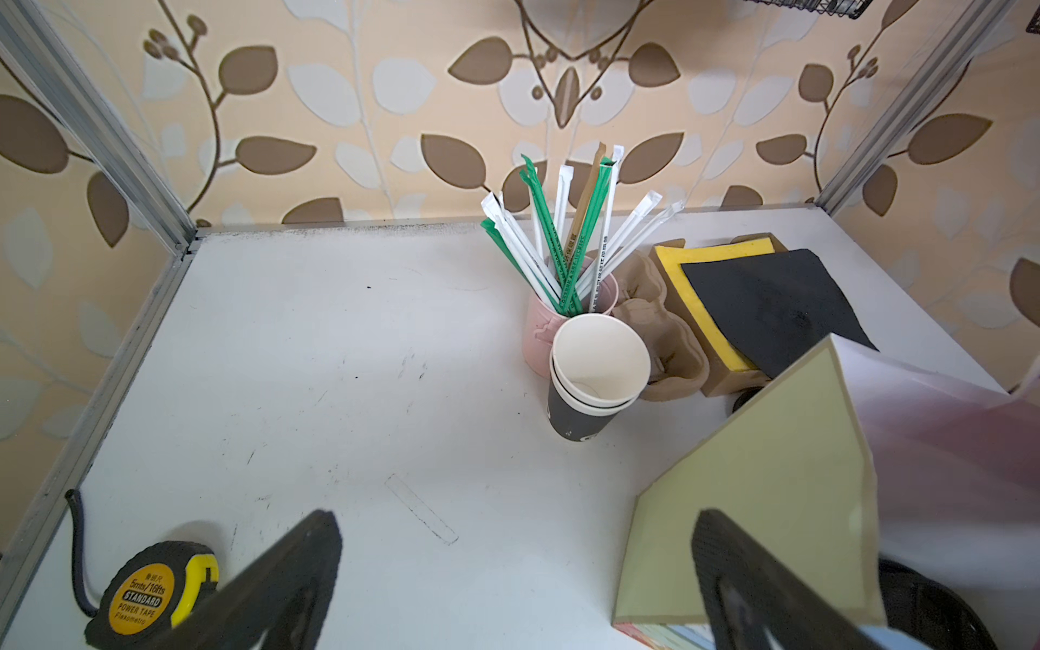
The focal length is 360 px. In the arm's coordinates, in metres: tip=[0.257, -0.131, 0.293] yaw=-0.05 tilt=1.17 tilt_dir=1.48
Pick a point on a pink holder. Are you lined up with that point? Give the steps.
Pink holder: at (539, 332)
Where the gripper would land if lowered straight down: (479, 618)
Gap right in the picture: about 0.047 m
Gap up in the picture: about 0.223 m
Picture right, in the arm's axes = (cos(yaw), sin(yaw)) = (cos(-0.05), sin(-0.05)) = (0.999, -0.050)
Picture up, in the arm's axes = (-sin(yaw), cos(yaw)) = (0.050, 0.999)
Move = gap right * picture right + gap up * picture up = 0.047 * (0.999, -0.050) + 0.223 * (0.050, 0.999) = (0.058, 0.220) m
Goal = tip + move = (0.257, -0.131) + (0.058, 0.220) = (0.315, 0.089) m
Distance to move = sqrt(0.058^2 + 0.220^2) = 0.228 m
Lined up (within 0.02 m)? 0.228 >= 0.02, so no
